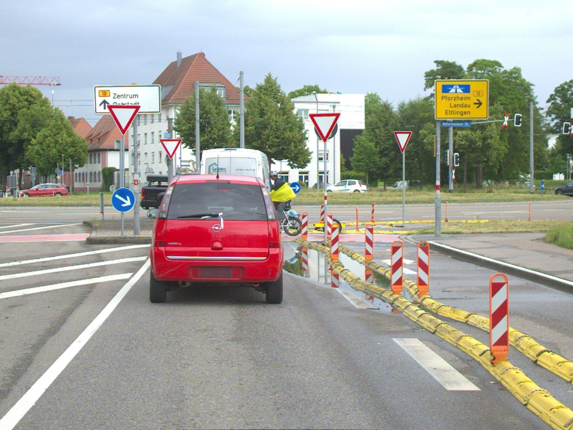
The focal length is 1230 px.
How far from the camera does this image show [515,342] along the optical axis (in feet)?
38.5

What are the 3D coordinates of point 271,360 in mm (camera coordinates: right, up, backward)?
(-126, -1221, -10392)

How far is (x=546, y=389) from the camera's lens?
8638 millimetres

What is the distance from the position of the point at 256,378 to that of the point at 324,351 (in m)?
1.62

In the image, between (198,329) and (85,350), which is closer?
(85,350)

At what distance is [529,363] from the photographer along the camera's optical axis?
408 inches

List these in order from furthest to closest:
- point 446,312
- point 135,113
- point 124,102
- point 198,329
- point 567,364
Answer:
point 124,102, point 135,113, point 446,312, point 198,329, point 567,364

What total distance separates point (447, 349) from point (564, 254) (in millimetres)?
13364

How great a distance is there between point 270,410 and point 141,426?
98 cm

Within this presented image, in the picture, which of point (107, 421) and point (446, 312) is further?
point (446, 312)

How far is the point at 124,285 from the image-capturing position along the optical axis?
1772 cm

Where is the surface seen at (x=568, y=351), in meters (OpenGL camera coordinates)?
(2.58, -1.24, -11.23)

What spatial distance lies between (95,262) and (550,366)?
1404 centimetres

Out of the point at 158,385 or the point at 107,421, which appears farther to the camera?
the point at 158,385

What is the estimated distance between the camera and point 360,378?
953cm

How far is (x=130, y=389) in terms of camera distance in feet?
29.5

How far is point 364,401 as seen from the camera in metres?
8.55

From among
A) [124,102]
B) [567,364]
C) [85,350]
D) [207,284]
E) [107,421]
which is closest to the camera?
[107,421]

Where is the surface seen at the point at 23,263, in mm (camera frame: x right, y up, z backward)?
(-4995, -905, -23236)

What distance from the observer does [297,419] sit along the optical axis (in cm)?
791

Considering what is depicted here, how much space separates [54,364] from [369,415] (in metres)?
3.22

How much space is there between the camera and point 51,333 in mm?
12191

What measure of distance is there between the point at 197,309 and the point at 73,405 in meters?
6.34
